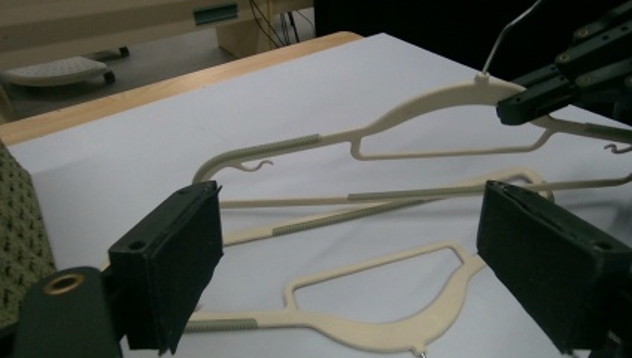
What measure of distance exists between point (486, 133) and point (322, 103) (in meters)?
0.215

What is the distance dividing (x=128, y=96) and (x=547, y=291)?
1.770 feet

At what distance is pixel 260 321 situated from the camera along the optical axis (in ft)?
0.721

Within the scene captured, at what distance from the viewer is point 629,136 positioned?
0.864ft

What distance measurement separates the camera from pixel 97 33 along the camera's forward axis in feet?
3.951

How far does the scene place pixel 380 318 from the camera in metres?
0.229

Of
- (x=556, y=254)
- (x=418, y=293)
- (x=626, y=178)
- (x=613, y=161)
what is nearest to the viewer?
(x=556, y=254)

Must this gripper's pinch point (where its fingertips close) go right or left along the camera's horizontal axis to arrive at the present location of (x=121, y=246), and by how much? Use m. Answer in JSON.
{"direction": "left", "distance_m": 0.049}

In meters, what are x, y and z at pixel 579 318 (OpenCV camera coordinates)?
(0.053, 0.028, 0.064)

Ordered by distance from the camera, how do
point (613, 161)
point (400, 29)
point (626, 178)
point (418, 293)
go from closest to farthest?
point (418, 293) → point (626, 178) → point (613, 161) → point (400, 29)

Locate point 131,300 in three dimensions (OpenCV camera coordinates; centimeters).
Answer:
(-3.7, 2.5, 6.4)

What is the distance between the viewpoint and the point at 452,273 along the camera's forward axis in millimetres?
257

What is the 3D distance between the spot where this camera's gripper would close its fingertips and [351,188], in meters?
0.213

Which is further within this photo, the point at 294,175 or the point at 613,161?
the point at 613,161

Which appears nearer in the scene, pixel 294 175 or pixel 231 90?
pixel 294 175

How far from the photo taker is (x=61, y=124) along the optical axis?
1.359 feet

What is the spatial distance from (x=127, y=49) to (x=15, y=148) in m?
1.891

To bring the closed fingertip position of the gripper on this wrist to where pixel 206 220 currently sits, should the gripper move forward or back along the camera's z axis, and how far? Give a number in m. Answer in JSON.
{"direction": "back", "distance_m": 0.027}

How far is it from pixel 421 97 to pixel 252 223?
0.567 ft

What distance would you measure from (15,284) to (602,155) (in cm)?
54.7

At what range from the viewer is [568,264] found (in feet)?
0.216

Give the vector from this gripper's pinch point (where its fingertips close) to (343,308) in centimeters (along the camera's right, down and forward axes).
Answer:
(1.0, 8.7, 12.1)

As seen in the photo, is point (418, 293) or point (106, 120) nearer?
point (418, 293)

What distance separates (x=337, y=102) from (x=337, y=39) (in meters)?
0.289

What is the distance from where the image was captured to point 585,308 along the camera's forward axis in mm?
63

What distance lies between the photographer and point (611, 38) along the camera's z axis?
20.2cm

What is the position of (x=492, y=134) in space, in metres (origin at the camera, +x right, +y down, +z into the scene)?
(0.225, -0.054, 0.406)
